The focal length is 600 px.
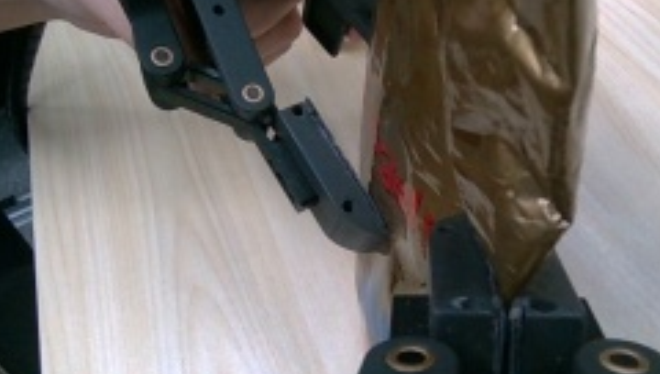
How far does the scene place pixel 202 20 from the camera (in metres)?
0.157

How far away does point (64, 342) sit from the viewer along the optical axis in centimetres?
26.6

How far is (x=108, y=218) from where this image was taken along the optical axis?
306 millimetres

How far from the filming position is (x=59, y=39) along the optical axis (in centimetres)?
42.8

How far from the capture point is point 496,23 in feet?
0.240

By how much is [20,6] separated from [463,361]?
9.97 inches

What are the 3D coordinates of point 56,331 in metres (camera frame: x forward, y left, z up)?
(0.271, 0.115, -0.062)

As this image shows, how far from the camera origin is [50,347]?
26.6cm

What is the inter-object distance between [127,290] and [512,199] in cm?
22.8

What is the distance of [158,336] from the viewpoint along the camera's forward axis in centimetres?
25.3

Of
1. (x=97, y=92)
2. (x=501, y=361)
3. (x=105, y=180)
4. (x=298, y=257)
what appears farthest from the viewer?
(x=97, y=92)

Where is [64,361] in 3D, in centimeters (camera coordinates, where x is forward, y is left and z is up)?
(26.0, 10.7, -7.2)

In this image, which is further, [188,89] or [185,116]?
[185,116]

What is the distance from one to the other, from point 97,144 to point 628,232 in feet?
0.896

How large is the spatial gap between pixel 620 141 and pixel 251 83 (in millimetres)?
165

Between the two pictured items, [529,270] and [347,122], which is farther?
[347,122]

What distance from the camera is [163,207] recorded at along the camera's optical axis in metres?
0.299

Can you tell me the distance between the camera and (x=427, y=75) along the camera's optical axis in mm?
88

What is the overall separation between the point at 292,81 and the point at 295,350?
15.4cm

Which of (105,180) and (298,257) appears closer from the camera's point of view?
(298,257)

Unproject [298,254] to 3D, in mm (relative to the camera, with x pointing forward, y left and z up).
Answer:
(256, 12, -29)

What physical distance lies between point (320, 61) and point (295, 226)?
10.8 cm

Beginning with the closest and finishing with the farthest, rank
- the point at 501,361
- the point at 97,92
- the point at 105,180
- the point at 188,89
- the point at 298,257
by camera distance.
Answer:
the point at 501,361 → the point at 188,89 → the point at 298,257 → the point at 105,180 → the point at 97,92
